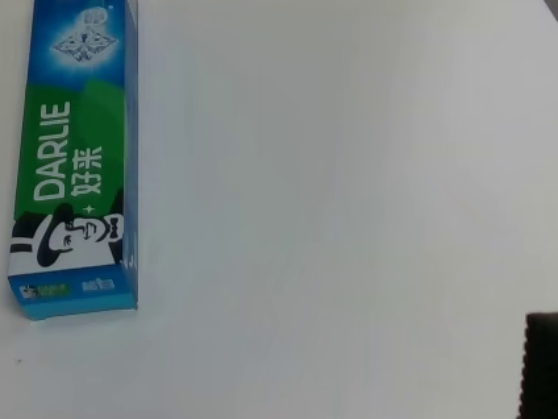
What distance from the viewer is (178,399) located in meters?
0.33

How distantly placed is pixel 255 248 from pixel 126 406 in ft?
0.31

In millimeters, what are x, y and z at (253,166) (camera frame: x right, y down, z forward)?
(-13, -22, 408)

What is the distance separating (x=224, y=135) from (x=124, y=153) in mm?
70

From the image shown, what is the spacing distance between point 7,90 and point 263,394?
0.25 metres

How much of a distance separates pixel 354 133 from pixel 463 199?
0.07 m

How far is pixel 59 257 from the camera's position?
0.33m

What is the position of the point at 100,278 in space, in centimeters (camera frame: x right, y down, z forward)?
(-7.7, 3.0, 33.7)

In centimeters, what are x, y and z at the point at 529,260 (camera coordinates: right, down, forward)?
(11.1, 2.3, 36.0)

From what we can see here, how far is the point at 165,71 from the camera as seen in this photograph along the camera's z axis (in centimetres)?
46.2

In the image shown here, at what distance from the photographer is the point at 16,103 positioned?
1.487 feet

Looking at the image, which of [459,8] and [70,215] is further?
[459,8]

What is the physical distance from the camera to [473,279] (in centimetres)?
35.5

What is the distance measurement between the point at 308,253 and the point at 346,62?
5.41 inches

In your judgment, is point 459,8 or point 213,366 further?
point 459,8

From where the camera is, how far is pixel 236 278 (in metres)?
0.36

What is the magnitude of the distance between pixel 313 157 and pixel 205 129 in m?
0.06

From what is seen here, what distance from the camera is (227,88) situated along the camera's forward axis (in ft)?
1.47

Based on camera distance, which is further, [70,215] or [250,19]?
[250,19]

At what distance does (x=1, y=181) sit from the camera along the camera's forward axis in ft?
1.36

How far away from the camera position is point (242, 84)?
1.476 ft
